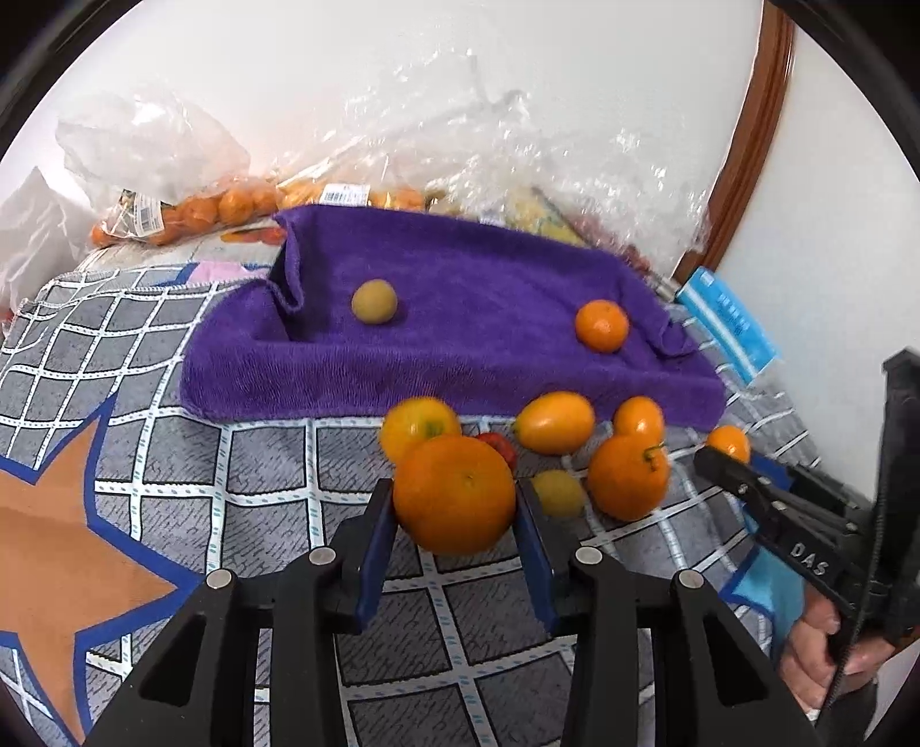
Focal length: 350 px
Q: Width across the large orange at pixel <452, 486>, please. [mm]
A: 36 mm
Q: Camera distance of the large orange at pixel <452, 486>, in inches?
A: 3.9 in
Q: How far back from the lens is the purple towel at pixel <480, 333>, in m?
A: 0.230 m
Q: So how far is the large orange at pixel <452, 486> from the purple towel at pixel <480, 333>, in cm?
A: 14.9 cm
